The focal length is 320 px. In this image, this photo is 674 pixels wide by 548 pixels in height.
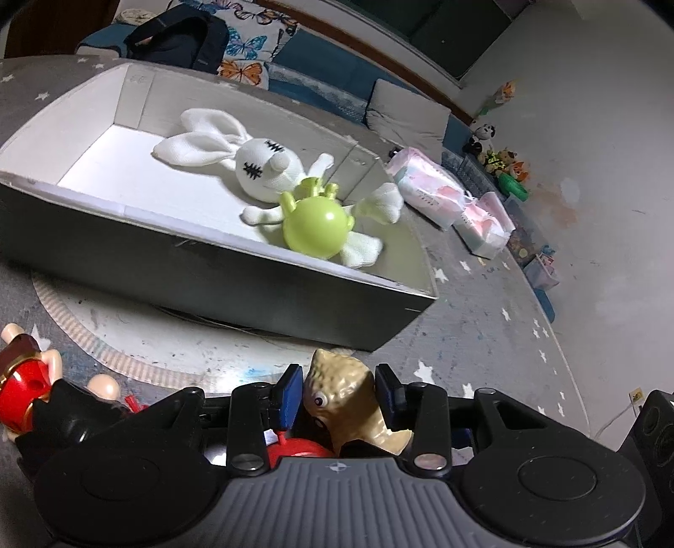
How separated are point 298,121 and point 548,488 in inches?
12.14

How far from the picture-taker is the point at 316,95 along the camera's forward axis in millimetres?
1548

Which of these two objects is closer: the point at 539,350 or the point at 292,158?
the point at 292,158

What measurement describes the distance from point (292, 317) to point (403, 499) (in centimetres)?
14.3

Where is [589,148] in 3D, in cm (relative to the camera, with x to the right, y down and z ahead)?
(173.5, -103.1, 145.9)

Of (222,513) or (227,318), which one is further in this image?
(227,318)

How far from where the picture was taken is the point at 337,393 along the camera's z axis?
152 millimetres

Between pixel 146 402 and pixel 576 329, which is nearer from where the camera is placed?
pixel 146 402

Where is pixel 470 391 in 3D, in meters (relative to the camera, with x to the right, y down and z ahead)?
(0.127, 0.092, 0.275)

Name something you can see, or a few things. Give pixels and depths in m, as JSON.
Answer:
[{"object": "peanut toy", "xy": [341, 396], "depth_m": 0.152}]

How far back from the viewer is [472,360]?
0.308m

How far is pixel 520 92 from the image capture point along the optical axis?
186.6 cm

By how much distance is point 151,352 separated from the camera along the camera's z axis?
15.1 cm

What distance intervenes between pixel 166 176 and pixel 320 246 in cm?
14.5

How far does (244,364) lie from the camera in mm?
178

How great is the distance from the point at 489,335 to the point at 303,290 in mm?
289

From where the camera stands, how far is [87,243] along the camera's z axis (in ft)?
0.369

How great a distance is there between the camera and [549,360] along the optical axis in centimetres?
44.1
